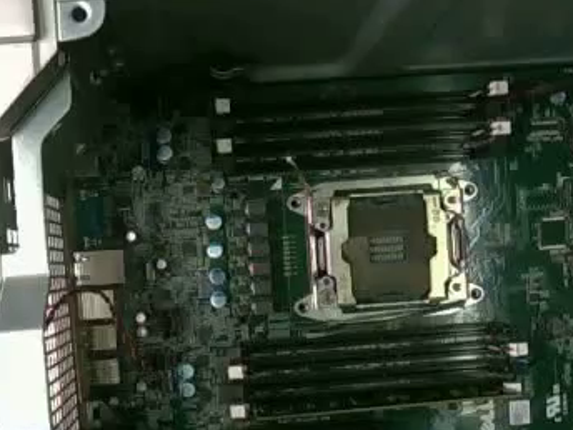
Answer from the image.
[INFO] the surface at (503, 30) depth estimate (mm): 316
[INFO] est. distance the surface at (503, 30) to the surface at (508, 217) (mm): 101
[INFO] depth to the surface at (110, 90) (mm): 318
[INFO] the surface at (505, 54) distance from lens (mm): 353
[INFO] the surface at (225, 75) / the surface at (325, 314) distance (mm): 134
